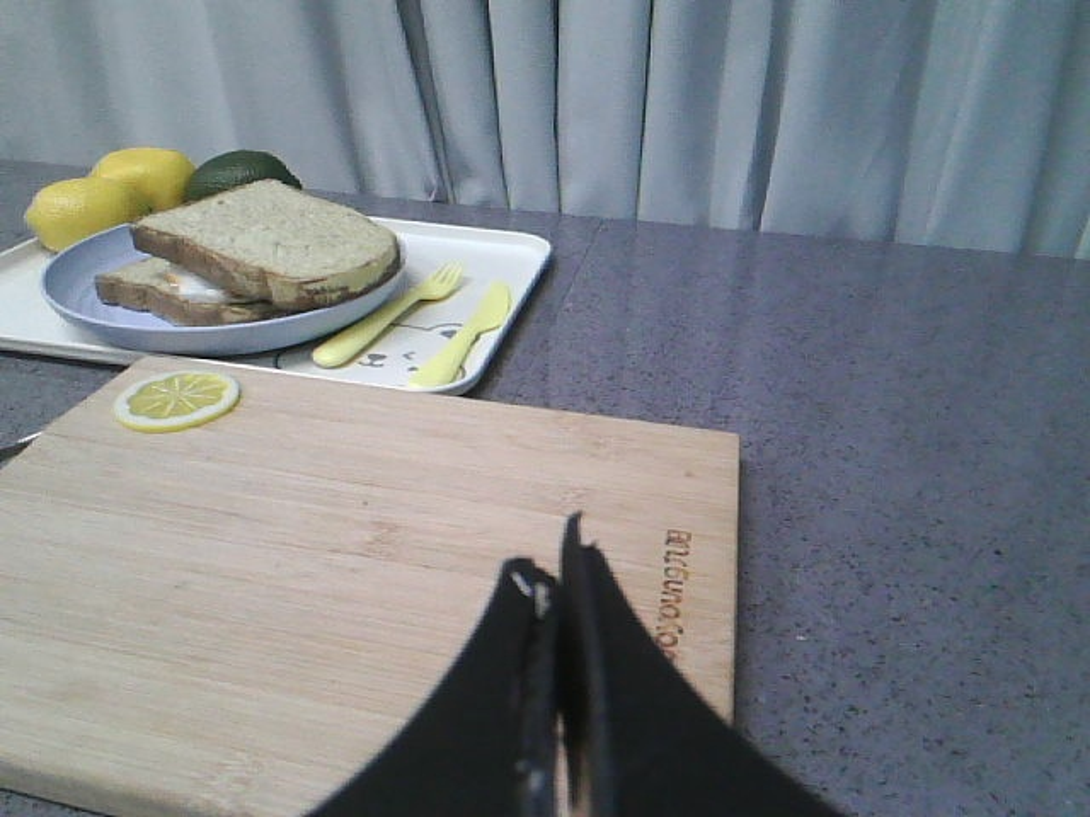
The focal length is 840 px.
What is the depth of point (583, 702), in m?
0.08
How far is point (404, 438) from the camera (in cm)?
40.9
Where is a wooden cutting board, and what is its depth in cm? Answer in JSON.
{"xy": [244, 591], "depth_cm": 31.8}
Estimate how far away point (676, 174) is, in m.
0.71
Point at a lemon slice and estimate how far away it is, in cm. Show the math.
Pixel: (176, 400)
Edge pixels: (114, 401), (235, 401)
Size in the image = 235 − 114 = 121 px
True size ≈ 6.0 cm
Distance = focal length × true size / size in the image = 840 × 6.0 / 121 = 41.7 cm
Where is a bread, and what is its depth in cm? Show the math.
Pixel: (290, 247)
Edge pixels: (175, 207), (380, 283)
Size in the image = √((380 − 175)² + (283 − 207)²) = 219 px
True size ≈ 14.4 cm
Distance = focal length × true size / size in the image = 840 × 14.4 / 219 = 55.2 cm
